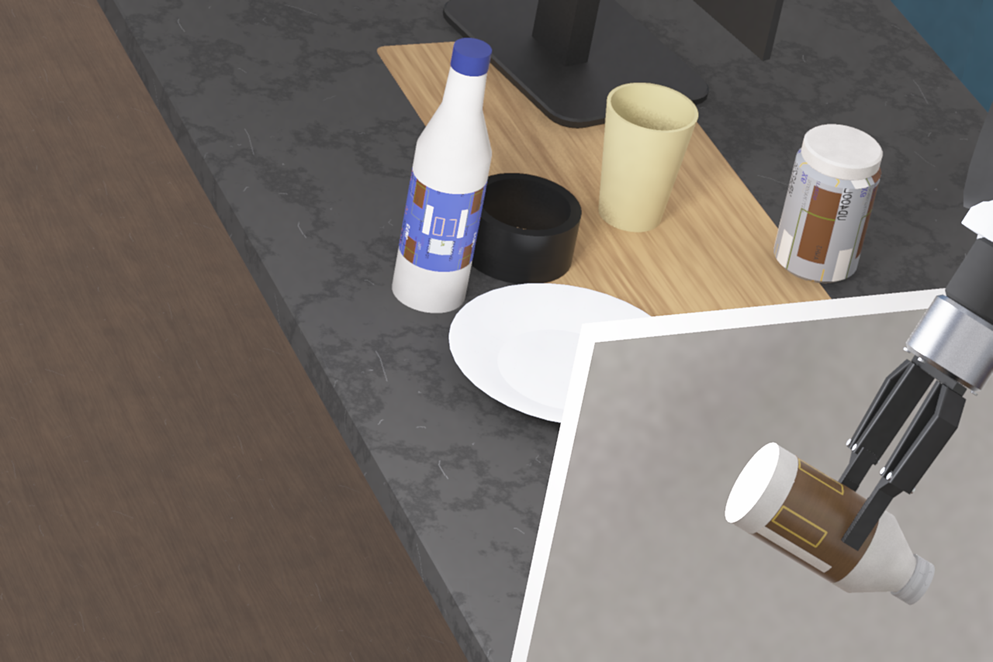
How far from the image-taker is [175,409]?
4.118 metres

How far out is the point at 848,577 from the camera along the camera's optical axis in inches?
91.36

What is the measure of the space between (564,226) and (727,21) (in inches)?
9.94

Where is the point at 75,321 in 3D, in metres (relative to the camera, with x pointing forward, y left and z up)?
(4.227, 0.482, 0.011)

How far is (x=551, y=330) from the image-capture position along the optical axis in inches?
116.71

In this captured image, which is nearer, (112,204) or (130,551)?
(130,551)

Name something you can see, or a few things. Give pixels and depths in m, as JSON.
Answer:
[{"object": "cup", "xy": [642, 153], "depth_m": 3.057}]

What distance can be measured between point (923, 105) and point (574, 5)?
346 millimetres

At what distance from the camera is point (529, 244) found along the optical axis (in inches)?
118.00

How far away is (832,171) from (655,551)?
23.86 inches

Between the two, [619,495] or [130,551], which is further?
[130,551]

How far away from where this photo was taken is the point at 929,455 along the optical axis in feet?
7.469

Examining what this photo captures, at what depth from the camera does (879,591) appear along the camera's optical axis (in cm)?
233.8

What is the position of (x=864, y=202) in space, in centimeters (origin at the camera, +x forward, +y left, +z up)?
(305.0, -30.4, 10.6)

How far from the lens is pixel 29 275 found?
428.7 cm

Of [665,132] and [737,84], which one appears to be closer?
[665,132]

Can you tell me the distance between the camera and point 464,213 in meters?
2.916

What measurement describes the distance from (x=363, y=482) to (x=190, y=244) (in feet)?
1.569
